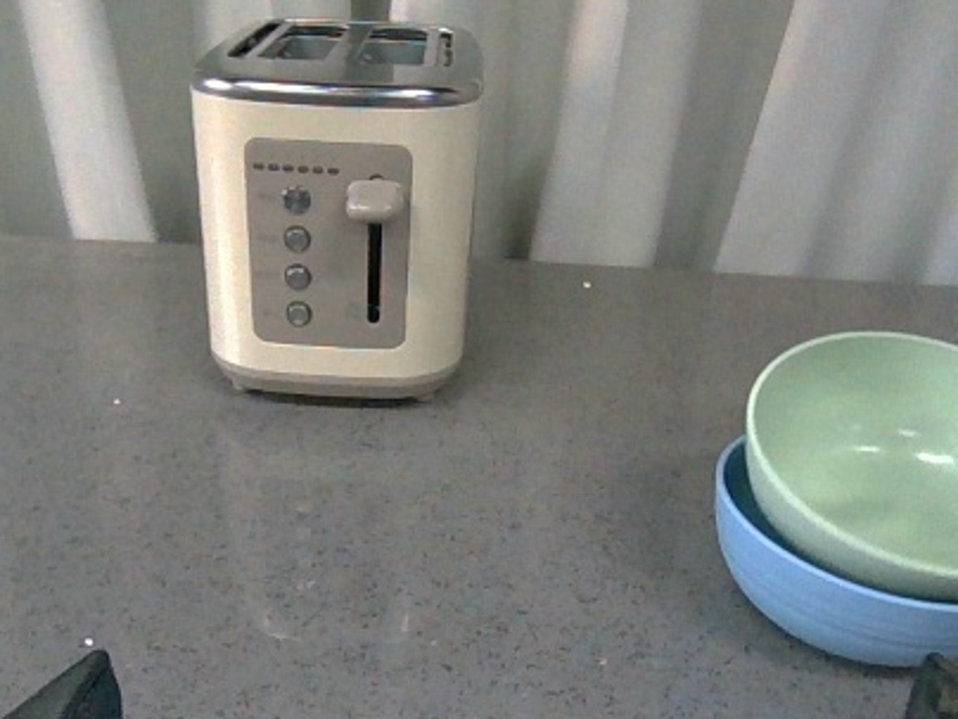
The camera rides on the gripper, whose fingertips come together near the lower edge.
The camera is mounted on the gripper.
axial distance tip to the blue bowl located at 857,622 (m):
0.20
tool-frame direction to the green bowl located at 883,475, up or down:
down
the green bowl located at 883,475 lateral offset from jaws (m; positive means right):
0.20
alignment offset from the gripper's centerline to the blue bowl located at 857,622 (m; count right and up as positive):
0.15, -0.15
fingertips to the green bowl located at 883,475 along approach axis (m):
0.30
